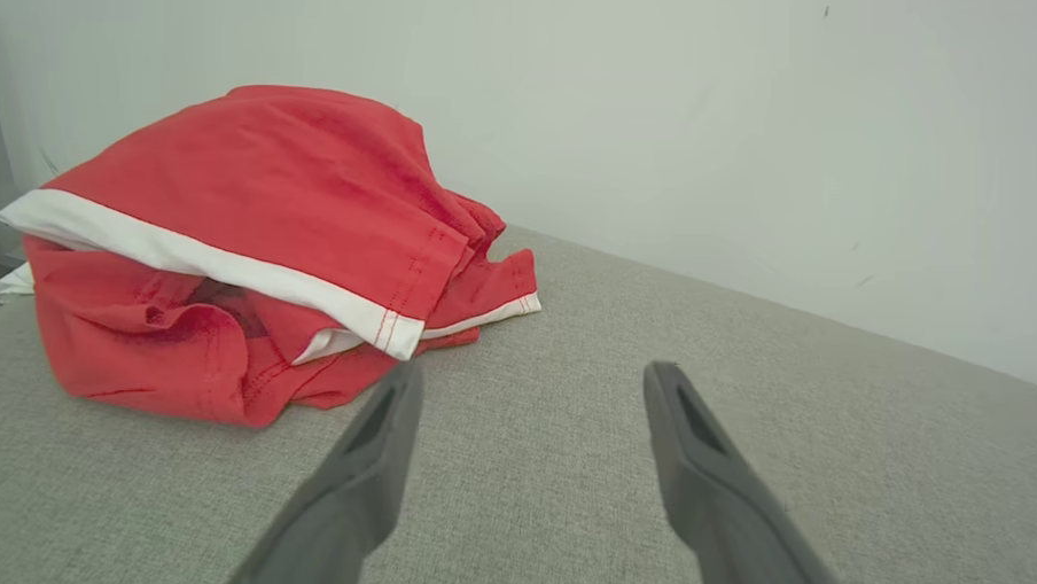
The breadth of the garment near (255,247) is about 19.3 centimetres.
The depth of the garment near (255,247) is 24.7 centimetres.
